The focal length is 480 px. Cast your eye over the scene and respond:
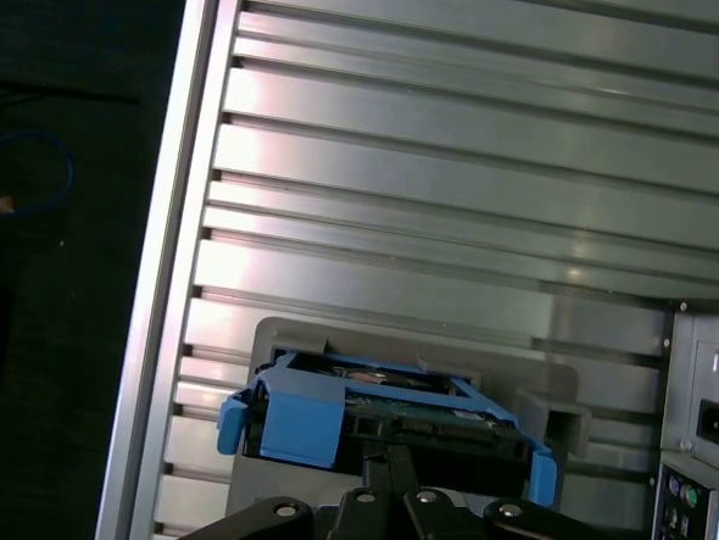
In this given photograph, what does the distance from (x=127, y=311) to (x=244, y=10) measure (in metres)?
0.959

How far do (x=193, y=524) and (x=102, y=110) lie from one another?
111.6cm

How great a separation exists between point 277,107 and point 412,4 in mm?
118

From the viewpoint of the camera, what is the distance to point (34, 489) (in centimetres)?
109.7

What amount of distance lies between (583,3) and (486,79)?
89 millimetres

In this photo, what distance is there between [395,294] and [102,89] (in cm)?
113.3

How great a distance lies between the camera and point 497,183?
330 millimetres

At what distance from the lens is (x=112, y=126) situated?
1.143m

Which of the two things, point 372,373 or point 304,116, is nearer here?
point 372,373

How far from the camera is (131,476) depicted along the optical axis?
0.318 metres

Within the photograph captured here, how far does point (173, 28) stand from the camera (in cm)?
115.7

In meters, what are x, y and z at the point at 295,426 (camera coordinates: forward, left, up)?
(0.163, 0.022, -0.053)

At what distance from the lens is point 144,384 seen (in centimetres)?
32.0

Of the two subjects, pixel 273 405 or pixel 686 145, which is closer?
pixel 273 405

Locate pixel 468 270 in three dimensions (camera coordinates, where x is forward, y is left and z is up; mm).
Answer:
(328, -74, 0)

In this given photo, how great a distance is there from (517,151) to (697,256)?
14.6 centimetres

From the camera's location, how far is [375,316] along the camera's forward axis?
0.325 metres

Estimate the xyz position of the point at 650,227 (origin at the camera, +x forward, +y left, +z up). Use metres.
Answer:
(0.332, -0.201, 0.030)

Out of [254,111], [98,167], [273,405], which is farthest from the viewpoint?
[98,167]

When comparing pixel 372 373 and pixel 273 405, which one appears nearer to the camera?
pixel 273 405

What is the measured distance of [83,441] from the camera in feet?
3.629

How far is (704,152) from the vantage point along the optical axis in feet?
1.099

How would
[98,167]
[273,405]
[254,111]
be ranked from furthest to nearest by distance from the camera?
[98,167], [254,111], [273,405]
